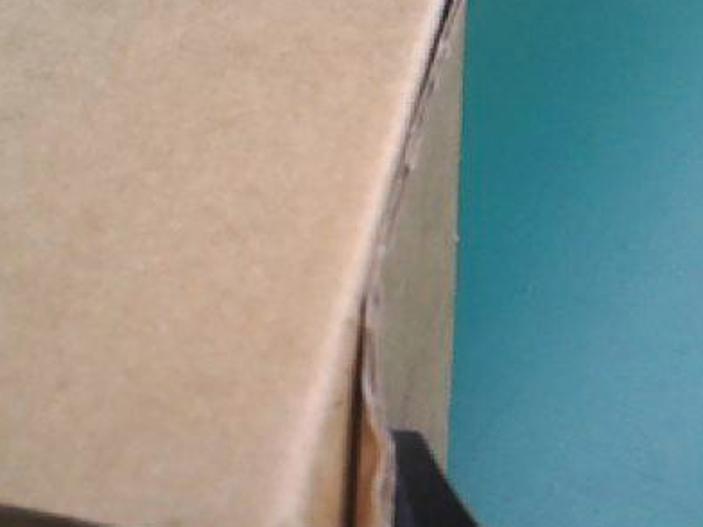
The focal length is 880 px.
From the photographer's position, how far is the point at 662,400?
0.283 m

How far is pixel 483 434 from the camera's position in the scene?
283 millimetres

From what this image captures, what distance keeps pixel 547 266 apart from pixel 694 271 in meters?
0.049

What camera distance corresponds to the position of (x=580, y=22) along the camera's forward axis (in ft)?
1.251

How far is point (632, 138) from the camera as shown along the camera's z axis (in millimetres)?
342

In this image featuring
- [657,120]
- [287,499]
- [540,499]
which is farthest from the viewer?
[657,120]

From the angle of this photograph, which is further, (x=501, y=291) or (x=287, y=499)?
(x=501, y=291)

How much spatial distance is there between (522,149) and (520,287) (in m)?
0.064

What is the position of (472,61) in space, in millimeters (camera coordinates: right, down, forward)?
(51, -86, 377)

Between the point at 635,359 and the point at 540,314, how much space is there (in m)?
0.034

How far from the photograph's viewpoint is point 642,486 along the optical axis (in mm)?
268

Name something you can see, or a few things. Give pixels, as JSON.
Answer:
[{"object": "box", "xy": [76, 215]}]

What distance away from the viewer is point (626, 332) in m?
0.298

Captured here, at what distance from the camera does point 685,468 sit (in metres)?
0.270

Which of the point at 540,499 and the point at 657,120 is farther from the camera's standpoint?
the point at 657,120

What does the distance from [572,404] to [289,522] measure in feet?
0.719

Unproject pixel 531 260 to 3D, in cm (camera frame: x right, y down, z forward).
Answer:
(6.4, -0.1, 31.8)

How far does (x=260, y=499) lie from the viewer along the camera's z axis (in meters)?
0.083
